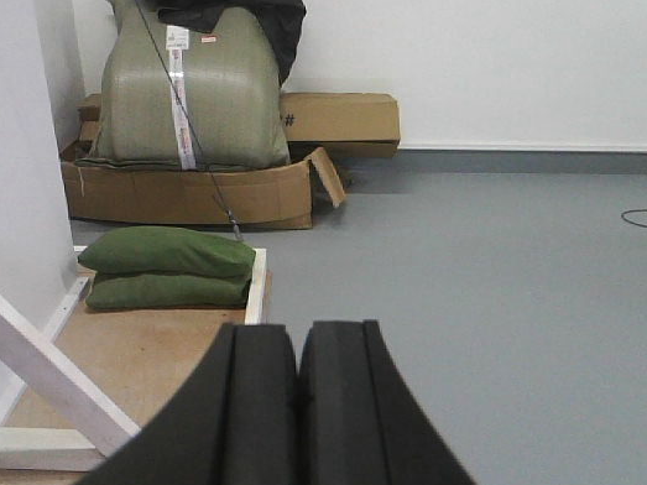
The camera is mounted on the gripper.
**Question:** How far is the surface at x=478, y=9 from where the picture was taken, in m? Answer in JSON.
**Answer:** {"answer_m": 2.386}

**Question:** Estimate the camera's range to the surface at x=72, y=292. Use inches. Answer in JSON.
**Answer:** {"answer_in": 68.6}

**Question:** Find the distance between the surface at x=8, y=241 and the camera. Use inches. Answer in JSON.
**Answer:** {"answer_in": 54.1}

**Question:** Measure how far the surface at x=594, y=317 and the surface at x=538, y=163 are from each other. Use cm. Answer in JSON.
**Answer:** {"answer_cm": 110.1}

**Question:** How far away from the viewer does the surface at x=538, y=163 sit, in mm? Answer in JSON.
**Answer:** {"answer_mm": 2721}

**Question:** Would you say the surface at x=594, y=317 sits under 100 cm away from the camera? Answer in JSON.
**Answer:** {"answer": false}

